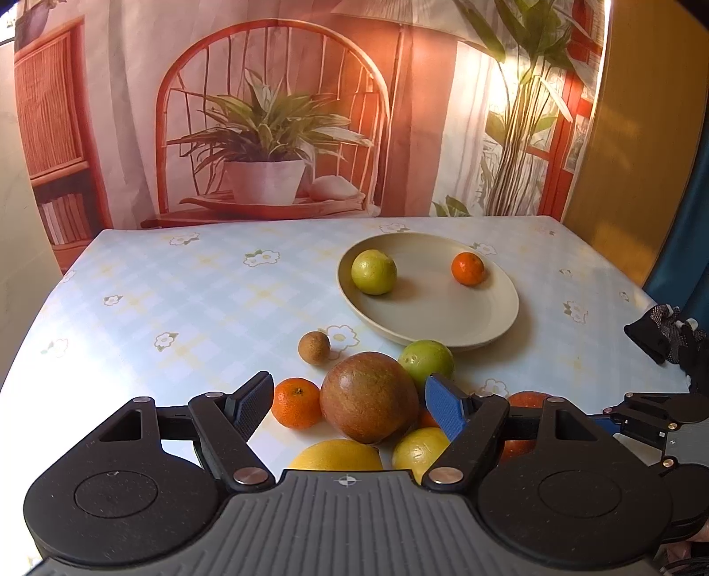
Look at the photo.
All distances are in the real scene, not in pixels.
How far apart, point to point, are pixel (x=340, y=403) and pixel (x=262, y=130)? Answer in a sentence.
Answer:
Going straight from pixel (x=340, y=403) to pixel (x=262, y=130) covers 472 millimeters.
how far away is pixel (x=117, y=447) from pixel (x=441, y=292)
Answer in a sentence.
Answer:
In the real scene, pixel (x=441, y=292) and pixel (x=117, y=447) are separated by 339 millimeters, point to point.
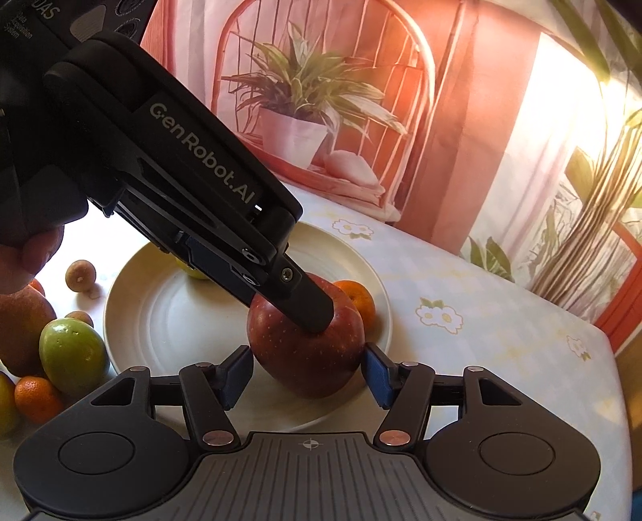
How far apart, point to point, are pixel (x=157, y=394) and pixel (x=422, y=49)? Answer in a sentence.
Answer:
Going straight from pixel (x=157, y=394) to pixel (x=422, y=49) covers 433 millimeters.
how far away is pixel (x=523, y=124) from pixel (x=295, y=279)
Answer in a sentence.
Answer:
In the real scene, pixel (x=295, y=279) and pixel (x=523, y=124) are separated by 380 millimeters, point to point.
